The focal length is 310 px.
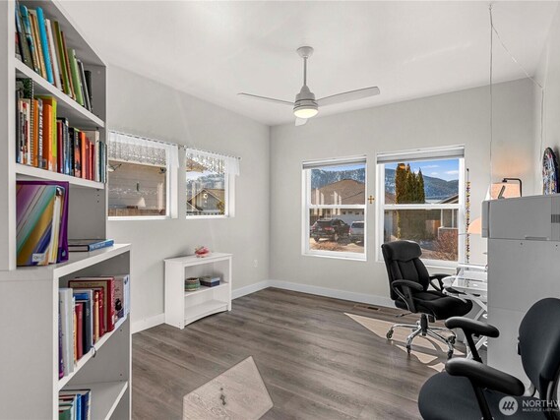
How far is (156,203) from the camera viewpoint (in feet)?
12.0

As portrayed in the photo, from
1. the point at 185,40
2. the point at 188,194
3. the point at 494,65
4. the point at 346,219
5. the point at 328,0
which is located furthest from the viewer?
the point at 346,219

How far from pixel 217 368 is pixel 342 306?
2184 mm

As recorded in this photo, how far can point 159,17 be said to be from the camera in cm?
232

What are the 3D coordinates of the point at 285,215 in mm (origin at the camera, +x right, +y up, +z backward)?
(98, -101, -5217)

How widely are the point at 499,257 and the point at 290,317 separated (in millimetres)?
2519

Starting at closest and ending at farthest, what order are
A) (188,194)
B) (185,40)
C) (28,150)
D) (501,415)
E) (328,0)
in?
(28,150), (501,415), (328,0), (185,40), (188,194)

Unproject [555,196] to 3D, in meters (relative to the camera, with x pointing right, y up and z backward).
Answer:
(1.46, 0.07, -1.68)

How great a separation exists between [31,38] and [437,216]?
4.23m

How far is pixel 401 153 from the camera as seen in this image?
167 inches

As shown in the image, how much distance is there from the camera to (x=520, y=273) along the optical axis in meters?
1.81

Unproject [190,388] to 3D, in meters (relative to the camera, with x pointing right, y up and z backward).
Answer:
(-0.67, -1.33, -2.32)

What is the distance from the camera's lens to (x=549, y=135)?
256cm

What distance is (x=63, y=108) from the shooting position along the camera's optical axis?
136 centimetres

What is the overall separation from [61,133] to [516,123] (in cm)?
420

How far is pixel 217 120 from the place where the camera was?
14.3 ft

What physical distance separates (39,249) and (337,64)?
9.58ft

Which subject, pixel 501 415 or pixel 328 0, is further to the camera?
pixel 328 0

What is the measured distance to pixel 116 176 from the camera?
3.25m

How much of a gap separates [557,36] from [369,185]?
2.49m

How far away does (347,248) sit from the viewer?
479 cm

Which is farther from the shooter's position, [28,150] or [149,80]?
[149,80]

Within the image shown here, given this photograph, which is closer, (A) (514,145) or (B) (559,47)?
(B) (559,47)
